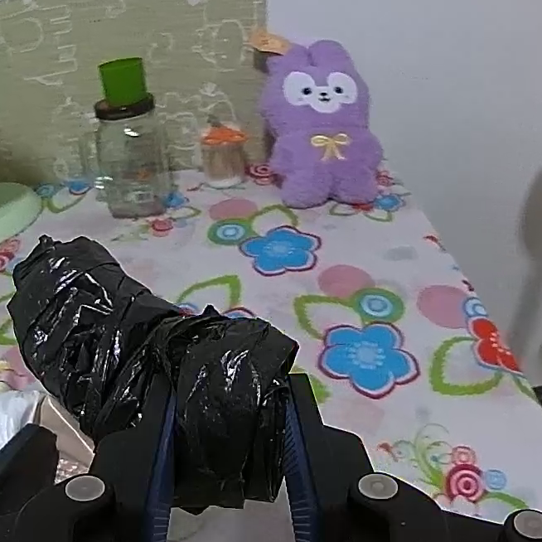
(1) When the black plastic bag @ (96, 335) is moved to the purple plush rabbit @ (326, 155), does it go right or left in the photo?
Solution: right
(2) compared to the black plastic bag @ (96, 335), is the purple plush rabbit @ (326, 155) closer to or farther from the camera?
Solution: farther
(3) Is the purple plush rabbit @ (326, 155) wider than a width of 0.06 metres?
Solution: yep
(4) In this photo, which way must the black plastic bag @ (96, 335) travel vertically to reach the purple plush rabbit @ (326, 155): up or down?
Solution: up
